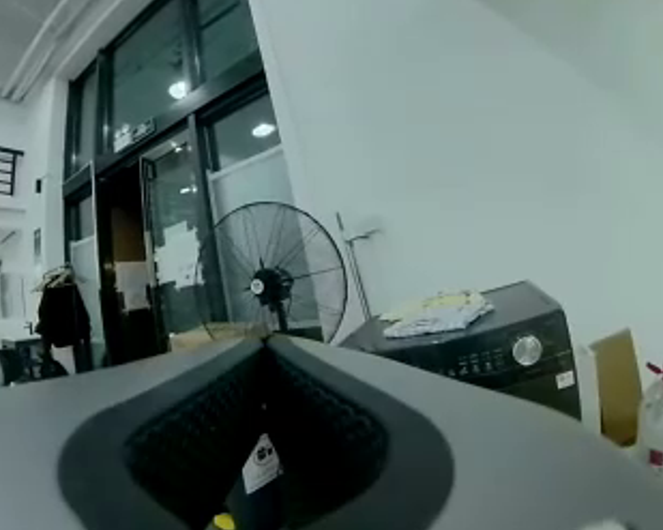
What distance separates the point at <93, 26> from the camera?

Around 2.63m.

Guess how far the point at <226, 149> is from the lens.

Around 2.41m.

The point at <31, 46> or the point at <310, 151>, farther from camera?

The point at <31, 46>.

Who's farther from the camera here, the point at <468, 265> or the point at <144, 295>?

The point at <144, 295>.

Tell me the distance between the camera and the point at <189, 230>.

Around 2.49m.

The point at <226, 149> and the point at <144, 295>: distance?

Around 1.86m.

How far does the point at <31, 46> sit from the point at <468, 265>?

Around 5.64m.

